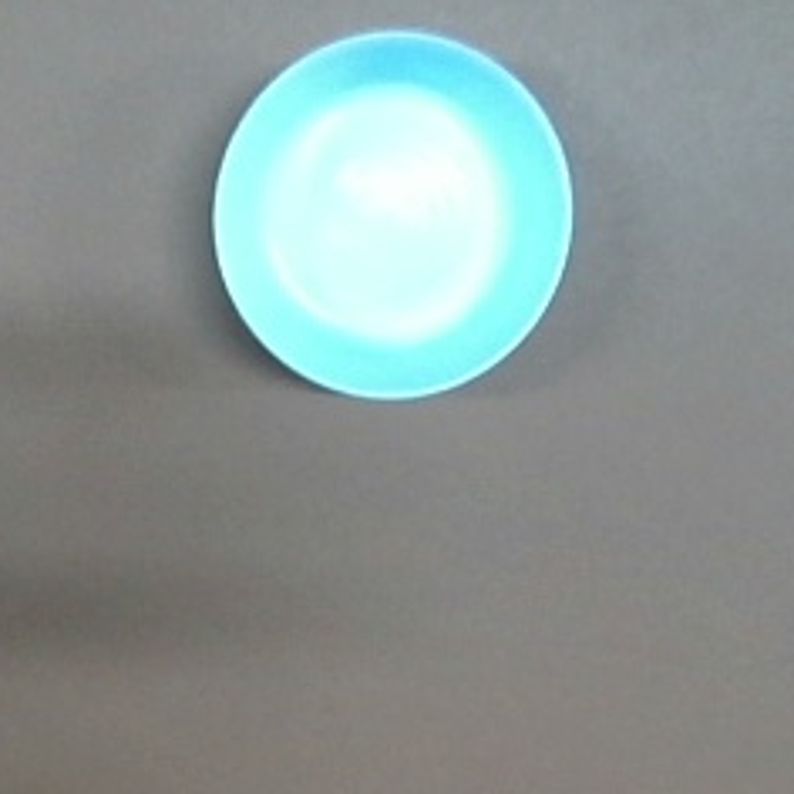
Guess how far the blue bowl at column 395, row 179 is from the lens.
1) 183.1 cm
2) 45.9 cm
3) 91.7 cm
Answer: 2)
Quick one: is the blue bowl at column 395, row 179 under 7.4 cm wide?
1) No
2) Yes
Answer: 1)
